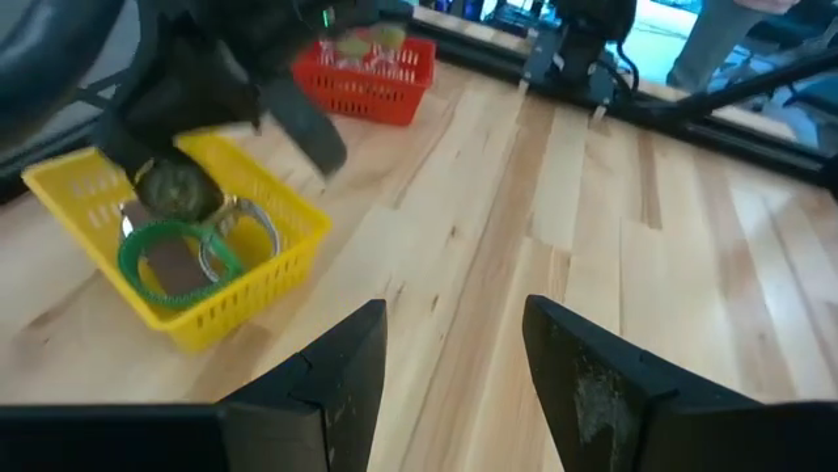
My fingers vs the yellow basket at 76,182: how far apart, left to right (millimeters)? Probably 233 mm to the left.
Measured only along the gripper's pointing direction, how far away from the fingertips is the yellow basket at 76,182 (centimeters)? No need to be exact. Around 17 cm to go.
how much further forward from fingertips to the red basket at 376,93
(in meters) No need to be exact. Around 0.36 m to go.
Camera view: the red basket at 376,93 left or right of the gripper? My answer: left.
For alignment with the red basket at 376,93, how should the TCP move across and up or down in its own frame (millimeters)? It's 57 mm to the left and 48 mm up in the gripper's frame.
